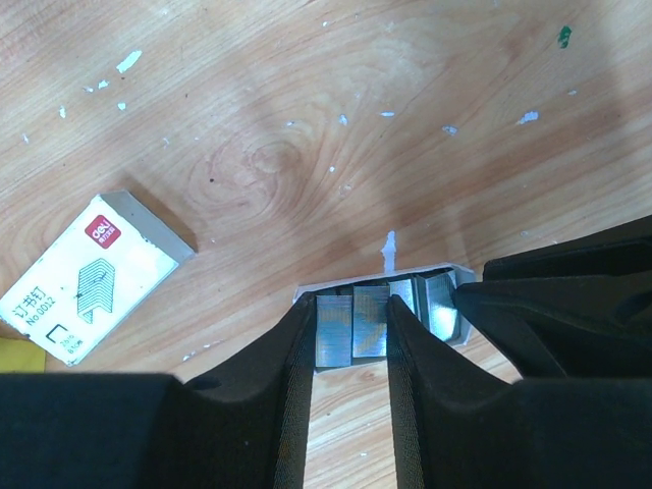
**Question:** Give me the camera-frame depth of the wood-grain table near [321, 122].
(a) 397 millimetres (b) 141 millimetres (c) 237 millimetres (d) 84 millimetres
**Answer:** b

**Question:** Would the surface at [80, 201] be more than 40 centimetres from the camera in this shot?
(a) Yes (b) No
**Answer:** b

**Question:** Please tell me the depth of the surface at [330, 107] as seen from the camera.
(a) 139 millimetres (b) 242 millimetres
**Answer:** a

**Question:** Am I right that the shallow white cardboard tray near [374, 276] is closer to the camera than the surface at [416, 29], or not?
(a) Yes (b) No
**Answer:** b

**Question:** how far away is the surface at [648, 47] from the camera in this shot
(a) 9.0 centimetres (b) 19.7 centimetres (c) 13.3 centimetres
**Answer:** c

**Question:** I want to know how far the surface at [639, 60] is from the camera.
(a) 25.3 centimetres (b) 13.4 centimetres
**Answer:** b

